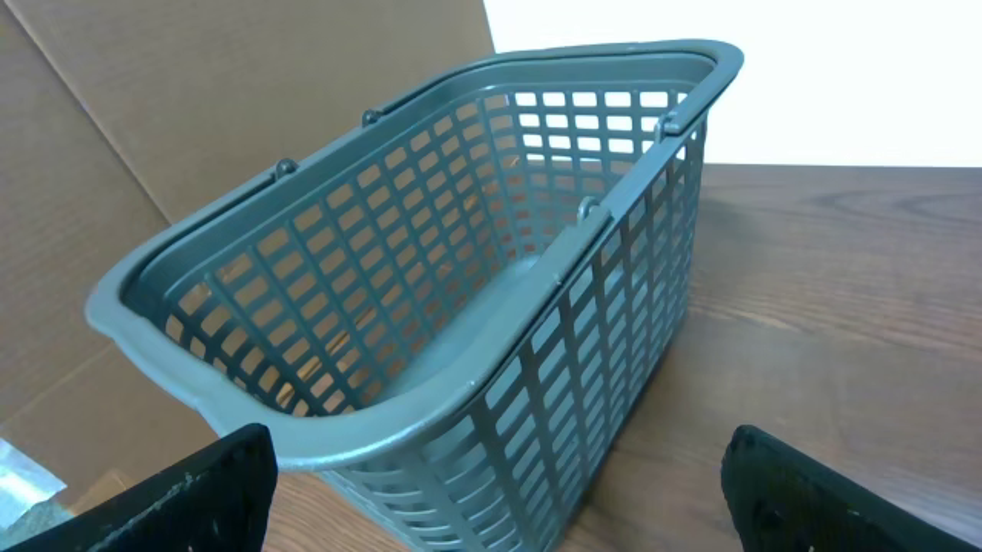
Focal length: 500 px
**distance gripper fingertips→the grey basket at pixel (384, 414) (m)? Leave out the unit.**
0.088

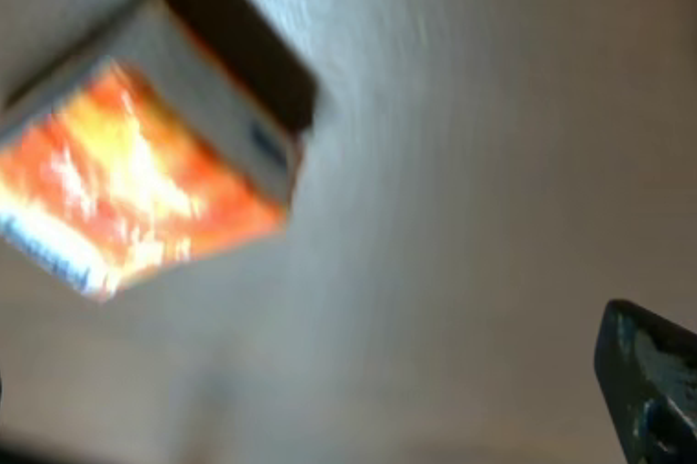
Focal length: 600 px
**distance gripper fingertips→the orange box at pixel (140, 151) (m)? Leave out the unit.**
0.052

